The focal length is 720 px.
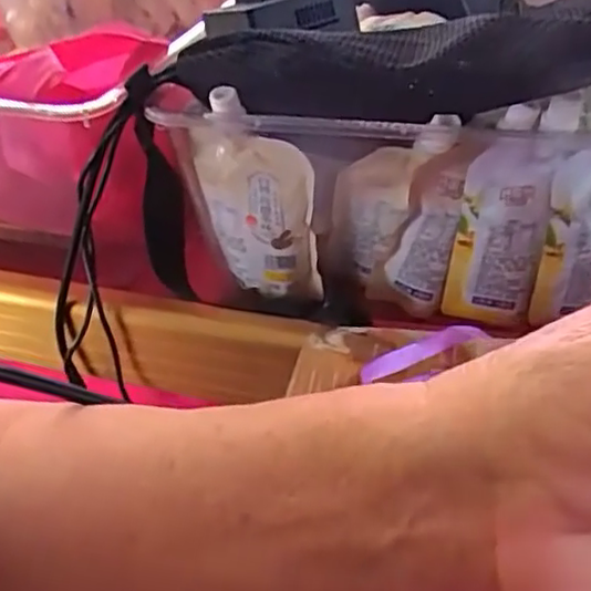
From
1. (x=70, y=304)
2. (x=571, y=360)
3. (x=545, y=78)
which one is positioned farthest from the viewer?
(x=70, y=304)

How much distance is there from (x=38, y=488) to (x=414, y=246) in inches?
10.22

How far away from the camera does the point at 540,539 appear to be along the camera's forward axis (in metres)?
0.15

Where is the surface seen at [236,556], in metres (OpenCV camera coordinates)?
(-0.015, 0.069, 0.197)

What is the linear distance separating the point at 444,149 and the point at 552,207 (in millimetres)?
66

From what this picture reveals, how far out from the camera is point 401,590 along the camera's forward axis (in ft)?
0.57

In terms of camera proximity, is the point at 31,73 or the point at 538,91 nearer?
the point at 538,91

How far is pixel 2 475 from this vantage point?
240mm

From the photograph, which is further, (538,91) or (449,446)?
(538,91)

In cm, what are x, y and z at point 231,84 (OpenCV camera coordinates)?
(-3.3, -11.1, 37.8)

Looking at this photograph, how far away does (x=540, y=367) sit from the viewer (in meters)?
0.15

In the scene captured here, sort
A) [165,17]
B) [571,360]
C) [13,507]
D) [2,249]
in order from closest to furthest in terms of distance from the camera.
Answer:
[571,360], [13,507], [2,249], [165,17]

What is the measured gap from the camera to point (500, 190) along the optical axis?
1.256 feet

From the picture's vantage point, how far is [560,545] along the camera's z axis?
151 mm

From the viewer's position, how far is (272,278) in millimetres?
464

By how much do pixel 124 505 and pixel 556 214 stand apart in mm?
271

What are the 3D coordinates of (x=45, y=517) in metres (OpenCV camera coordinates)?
(-0.074, 0.066, 0.224)

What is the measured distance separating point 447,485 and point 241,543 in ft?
0.21

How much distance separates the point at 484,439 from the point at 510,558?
0.03 metres

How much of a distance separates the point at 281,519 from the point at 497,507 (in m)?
0.06

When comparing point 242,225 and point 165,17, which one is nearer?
point 242,225

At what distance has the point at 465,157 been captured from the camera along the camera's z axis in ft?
1.25

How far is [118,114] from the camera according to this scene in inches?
16.38
